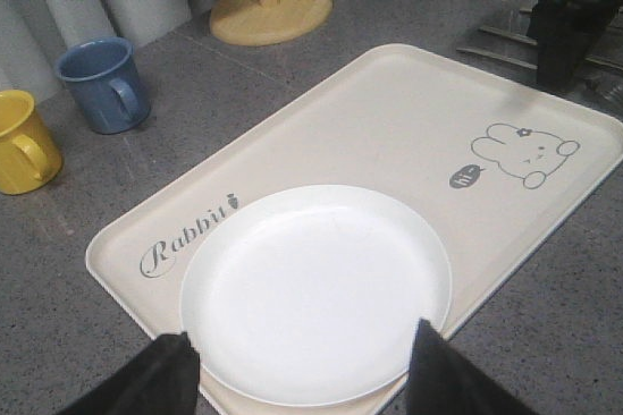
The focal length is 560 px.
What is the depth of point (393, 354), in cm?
34.6
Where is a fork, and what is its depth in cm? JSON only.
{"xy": [611, 93], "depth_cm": 48.8}
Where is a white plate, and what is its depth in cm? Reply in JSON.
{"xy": [308, 291], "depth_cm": 39.0}
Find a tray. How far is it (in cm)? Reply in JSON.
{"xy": [489, 155], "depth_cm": 45.7}
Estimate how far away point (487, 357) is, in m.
0.34
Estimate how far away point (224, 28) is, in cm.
65.5
